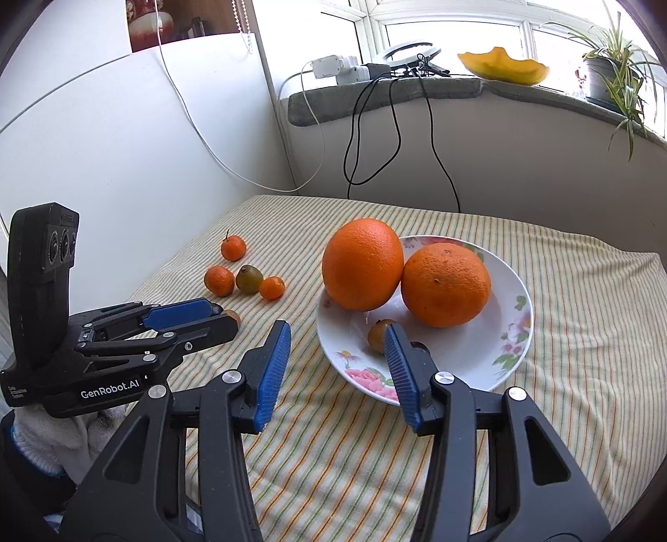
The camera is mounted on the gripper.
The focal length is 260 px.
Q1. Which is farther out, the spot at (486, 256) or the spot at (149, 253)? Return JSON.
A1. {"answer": "spot at (149, 253)"}

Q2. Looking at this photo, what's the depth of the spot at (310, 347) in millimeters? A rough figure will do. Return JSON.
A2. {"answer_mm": 215}

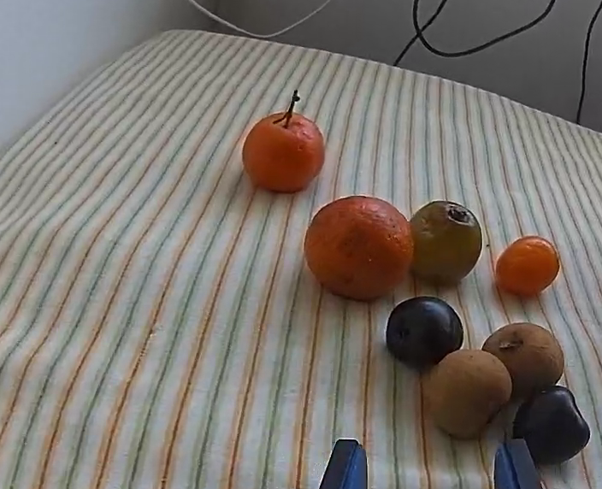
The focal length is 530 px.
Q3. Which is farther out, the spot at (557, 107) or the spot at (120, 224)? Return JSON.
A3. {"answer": "spot at (557, 107)"}

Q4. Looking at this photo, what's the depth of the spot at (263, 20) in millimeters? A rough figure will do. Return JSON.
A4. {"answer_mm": 518}

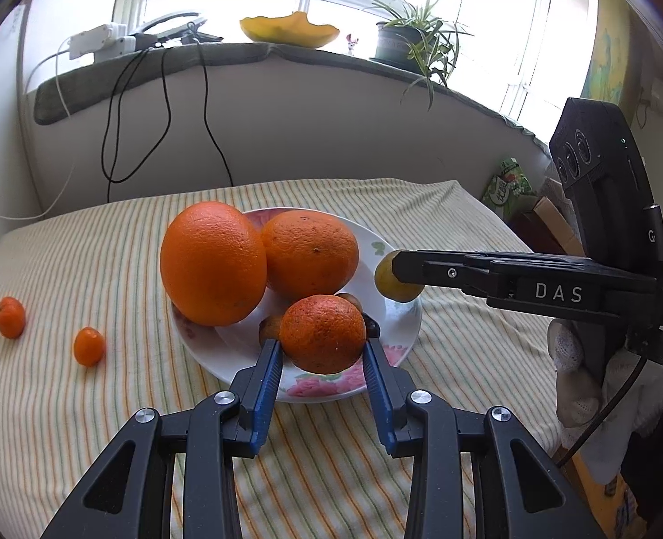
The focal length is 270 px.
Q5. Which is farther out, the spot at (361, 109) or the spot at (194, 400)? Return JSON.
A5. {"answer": "spot at (361, 109)"}

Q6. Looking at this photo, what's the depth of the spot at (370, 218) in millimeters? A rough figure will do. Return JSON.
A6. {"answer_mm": 323}

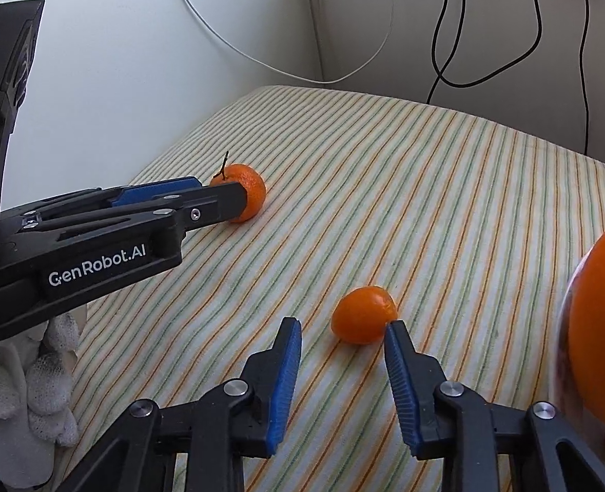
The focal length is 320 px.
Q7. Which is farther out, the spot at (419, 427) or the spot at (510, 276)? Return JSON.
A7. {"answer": "spot at (510, 276)"}

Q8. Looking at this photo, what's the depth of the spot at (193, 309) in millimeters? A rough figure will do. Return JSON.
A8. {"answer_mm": 165}

